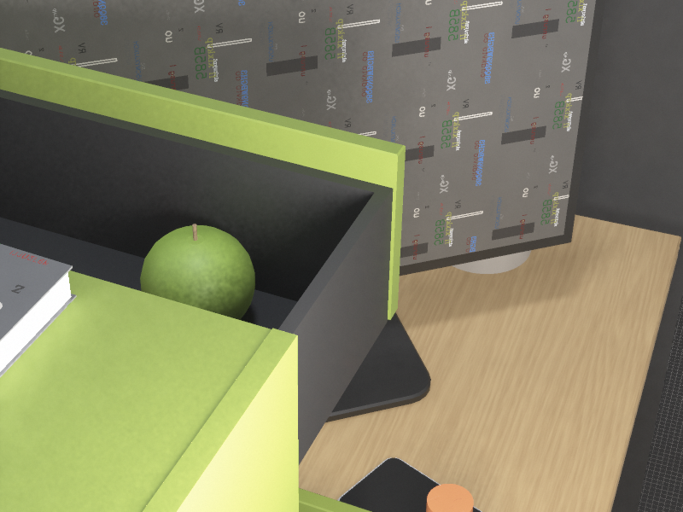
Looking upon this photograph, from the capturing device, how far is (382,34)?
3.531 feet

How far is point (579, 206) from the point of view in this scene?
1.533m

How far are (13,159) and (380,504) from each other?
410 millimetres

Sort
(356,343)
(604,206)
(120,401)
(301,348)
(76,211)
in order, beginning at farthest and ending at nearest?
1. (604,206)
2. (76,211)
3. (356,343)
4. (301,348)
5. (120,401)

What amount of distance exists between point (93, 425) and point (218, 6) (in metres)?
0.490

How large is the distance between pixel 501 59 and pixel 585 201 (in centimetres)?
43.5

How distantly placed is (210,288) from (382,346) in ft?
1.542

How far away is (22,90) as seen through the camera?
0.873 metres

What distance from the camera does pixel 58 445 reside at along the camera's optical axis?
1.930ft

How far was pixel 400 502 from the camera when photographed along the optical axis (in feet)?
3.658

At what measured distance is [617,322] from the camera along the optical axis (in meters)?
1.302

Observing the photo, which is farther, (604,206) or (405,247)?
(604,206)

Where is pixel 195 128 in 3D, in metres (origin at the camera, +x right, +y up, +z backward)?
(-0.085, 0.075, -0.834)

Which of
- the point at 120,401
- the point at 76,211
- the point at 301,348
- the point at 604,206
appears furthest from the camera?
the point at 604,206

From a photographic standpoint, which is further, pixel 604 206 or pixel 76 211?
pixel 604 206

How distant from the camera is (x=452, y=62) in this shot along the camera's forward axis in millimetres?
1112

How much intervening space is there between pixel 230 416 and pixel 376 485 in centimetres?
54.3

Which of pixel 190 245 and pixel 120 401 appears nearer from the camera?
pixel 120 401

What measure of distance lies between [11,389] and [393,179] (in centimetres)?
27.1

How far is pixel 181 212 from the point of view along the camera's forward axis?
867mm

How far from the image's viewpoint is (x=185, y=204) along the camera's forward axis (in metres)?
0.862

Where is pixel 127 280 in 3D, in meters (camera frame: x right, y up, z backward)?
(-0.133, -0.015, -0.886)

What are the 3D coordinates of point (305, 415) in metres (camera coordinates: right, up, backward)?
(-0.019, -0.085, -0.755)
